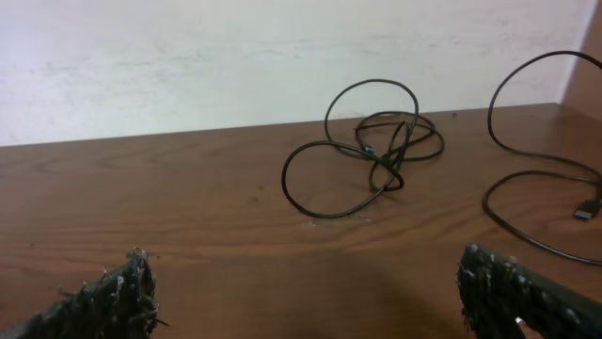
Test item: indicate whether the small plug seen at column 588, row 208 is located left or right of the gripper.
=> Right
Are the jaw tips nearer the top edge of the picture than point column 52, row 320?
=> Yes
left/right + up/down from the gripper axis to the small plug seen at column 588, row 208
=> 32.6 cm to the right / 11.2 cm down
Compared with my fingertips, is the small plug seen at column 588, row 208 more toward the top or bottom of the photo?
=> Top
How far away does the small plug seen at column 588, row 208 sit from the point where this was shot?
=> 34.2 cm
